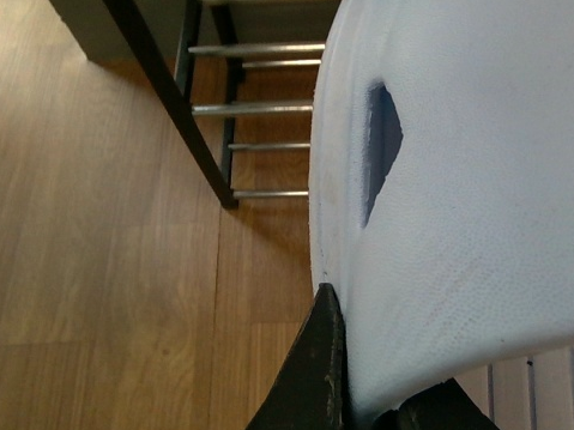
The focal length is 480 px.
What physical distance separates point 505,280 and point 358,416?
0.096 feet

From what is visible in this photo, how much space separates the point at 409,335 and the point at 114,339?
0.547m

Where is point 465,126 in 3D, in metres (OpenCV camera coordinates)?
(0.027, -0.014, 0.071)

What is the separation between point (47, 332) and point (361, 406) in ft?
1.907

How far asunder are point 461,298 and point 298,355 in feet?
0.087

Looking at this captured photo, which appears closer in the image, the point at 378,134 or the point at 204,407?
the point at 378,134

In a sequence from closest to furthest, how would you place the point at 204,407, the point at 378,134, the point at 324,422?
the point at 324,422 → the point at 378,134 → the point at 204,407

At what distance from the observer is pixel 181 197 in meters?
0.609

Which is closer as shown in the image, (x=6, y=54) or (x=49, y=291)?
(x=49, y=291)

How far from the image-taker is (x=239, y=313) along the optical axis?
0.551 m

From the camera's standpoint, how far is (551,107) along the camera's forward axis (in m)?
0.067

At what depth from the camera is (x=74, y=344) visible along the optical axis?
558 mm

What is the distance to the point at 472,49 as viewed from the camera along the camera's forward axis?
0.077 meters

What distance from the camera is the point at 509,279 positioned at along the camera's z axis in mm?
60

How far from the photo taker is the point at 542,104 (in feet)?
0.221

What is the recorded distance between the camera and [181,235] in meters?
0.592

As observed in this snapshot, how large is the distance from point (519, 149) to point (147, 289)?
55.0 cm

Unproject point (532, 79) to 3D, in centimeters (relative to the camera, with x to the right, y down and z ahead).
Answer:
(3.8, -2.1, 7.0)

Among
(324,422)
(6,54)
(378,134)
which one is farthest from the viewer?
(6,54)

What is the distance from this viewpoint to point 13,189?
0.632 metres

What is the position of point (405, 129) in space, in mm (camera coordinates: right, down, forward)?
(19, -14, 77)

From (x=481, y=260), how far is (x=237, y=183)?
0.556 meters

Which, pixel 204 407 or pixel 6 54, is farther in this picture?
pixel 6 54
